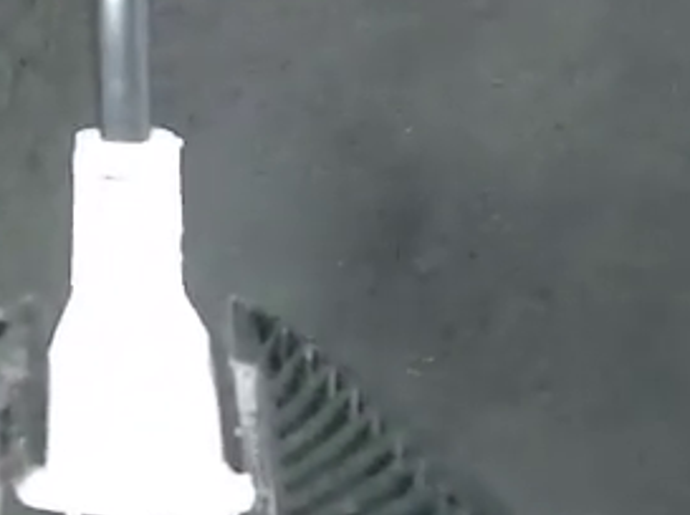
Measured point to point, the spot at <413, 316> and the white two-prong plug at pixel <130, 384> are 11 centimeters apart.
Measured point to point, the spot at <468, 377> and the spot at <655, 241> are 5 centimeters apart.
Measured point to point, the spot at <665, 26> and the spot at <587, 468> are 9 centimeters apart.
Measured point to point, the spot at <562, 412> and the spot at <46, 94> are 12 centimeters apart.
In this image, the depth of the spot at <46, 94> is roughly 19 centimeters.
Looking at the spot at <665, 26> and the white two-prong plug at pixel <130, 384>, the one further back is the spot at <665, 26>.
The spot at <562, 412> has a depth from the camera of 24 centimeters.
